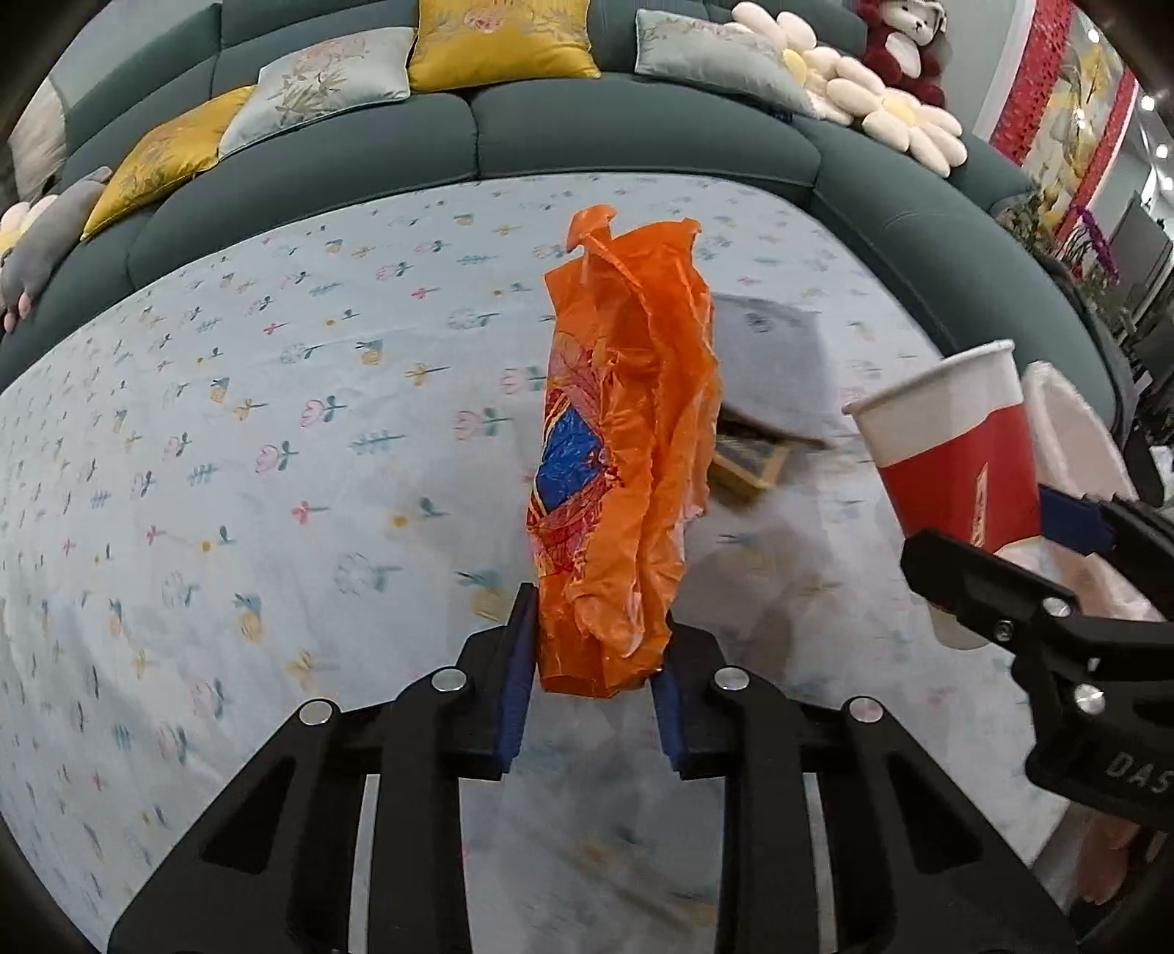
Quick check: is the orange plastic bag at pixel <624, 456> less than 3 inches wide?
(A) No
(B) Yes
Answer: B
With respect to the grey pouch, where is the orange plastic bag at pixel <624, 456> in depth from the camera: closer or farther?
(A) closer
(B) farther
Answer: A
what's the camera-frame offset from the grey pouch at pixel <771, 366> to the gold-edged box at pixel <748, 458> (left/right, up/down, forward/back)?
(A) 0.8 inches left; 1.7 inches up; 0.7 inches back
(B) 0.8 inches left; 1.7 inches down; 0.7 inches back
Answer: B
